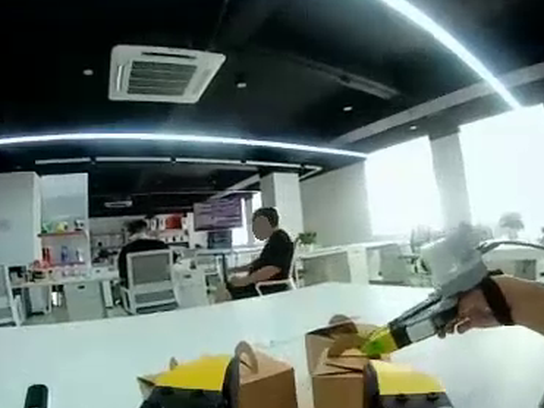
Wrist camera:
**Question:** How far is pixel (336,77) from where the picture was taken, in feet?
**Answer:** 10.7

**Question:** How far from the camera would you say pixel (361,24) is, in feet?
**Answer:** 7.8

**Question:** Measured from the camera, is pixel (222,62) farther than pixel (79,187)? Yes or no?
**Answer:** no

**Question:** When you look at this picture and think about how far things are from the camera, which would you say is nearer, pixel (537,126) or pixel (296,297)?
**Answer:** pixel (296,297)

**Question:** I'm checking: pixel (352,213) further than 10 ft from the camera? Yes or no?
**Answer:** yes

